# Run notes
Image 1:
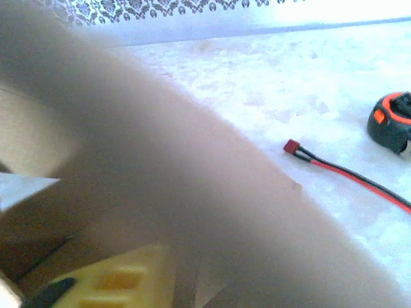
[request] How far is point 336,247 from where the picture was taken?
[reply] 194 millimeters
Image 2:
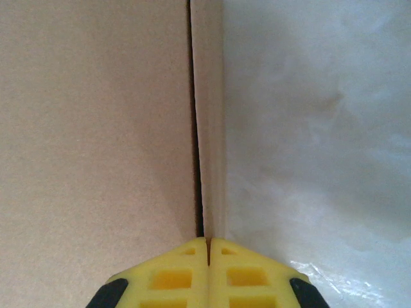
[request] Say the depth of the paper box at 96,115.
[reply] 127 millimeters
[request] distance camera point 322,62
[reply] 105 millimeters
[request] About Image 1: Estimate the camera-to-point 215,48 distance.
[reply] 437 millimeters
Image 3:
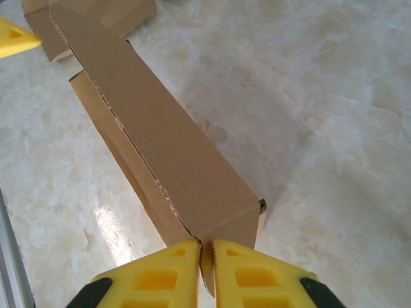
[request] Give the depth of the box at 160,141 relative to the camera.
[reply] 119 millimeters
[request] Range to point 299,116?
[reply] 295 millimeters
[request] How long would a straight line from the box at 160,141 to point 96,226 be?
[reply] 228 millimeters
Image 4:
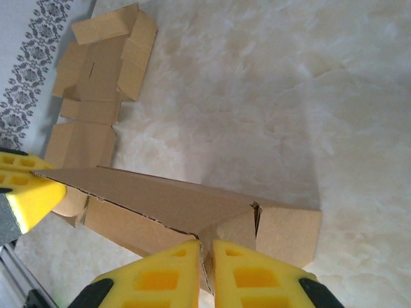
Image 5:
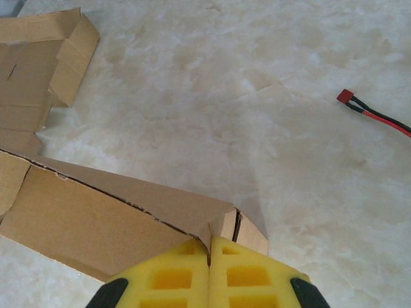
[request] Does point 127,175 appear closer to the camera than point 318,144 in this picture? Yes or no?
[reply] no
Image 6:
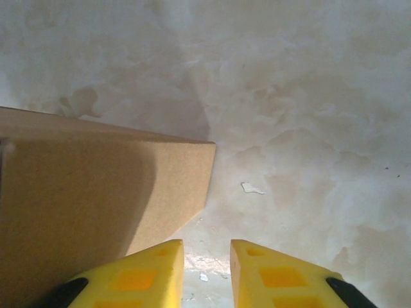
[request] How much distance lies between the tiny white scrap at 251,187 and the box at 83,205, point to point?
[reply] 135 millimeters
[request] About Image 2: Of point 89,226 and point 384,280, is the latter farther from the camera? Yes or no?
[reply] no
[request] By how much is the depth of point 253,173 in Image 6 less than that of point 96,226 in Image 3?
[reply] 117 millimeters
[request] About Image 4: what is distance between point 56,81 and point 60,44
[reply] 134 millimeters
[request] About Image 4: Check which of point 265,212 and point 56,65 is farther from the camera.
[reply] point 56,65
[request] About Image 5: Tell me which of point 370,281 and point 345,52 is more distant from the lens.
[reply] point 345,52
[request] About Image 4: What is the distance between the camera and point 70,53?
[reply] 611 millimeters
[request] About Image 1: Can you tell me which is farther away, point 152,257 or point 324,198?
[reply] point 324,198
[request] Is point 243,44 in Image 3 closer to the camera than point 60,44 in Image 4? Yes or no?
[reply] yes
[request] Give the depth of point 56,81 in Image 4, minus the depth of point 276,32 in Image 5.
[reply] 267 millimeters
